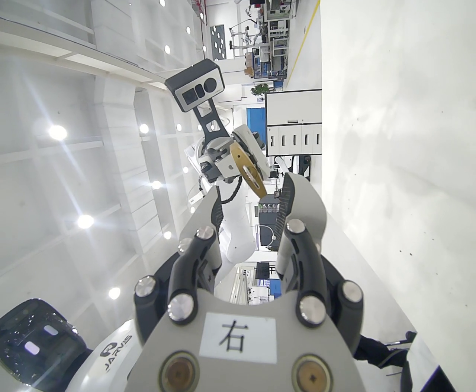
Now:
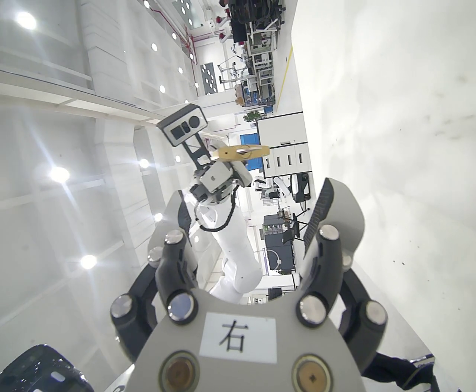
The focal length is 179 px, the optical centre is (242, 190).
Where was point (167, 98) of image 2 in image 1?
[171, 60]
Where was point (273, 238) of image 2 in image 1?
[267, 216]
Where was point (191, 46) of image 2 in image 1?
[202, 5]
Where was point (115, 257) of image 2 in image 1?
[112, 219]
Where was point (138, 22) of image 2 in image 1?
out of view
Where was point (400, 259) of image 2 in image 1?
[408, 249]
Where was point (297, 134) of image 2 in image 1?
[307, 113]
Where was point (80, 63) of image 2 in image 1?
[82, 14]
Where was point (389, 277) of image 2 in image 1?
[390, 265]
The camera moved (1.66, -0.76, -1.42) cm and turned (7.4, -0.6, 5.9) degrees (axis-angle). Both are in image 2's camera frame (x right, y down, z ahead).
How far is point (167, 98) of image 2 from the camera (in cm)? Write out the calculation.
In image 1: (171, 60)
Lens distortion: too large to triangulate
Depth ≈ 480.9 cm
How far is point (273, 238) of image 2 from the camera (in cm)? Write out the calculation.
In image 1: (267, 216)
Lens distortion: small
Without the rotation = (267, 216) rotated by (-7.4, 0.6, -5.9) degrees = (273, 237)
Shift in y = 237 − 238 = -1 px, too small to triangulate
Depth ≈ 430.9 cm
